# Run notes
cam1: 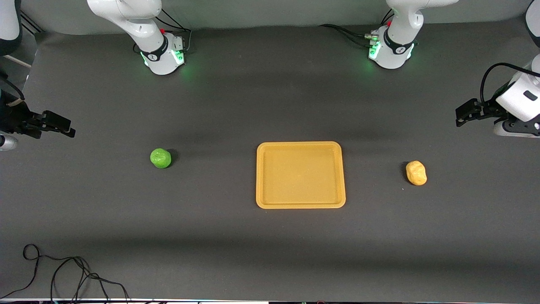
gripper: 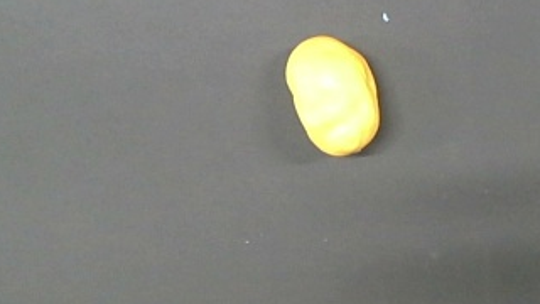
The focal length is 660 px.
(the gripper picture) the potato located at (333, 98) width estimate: 6.6 cm
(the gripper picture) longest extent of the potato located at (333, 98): 9.5 cm
